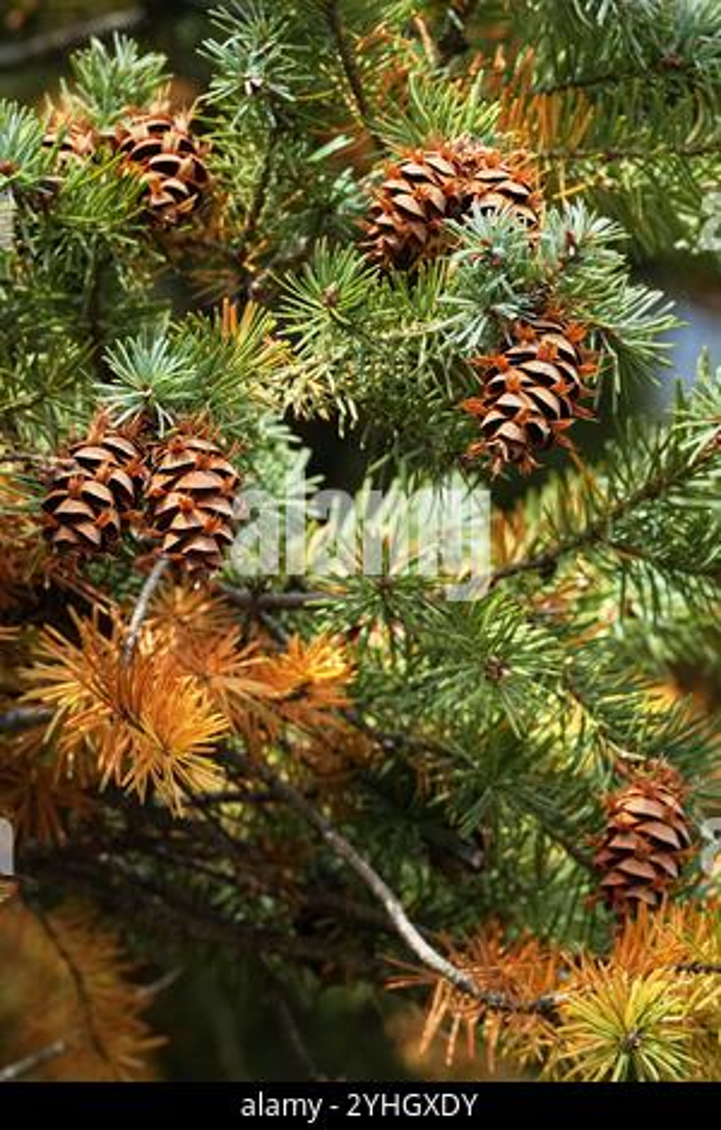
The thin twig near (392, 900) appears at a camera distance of 1.20 m.
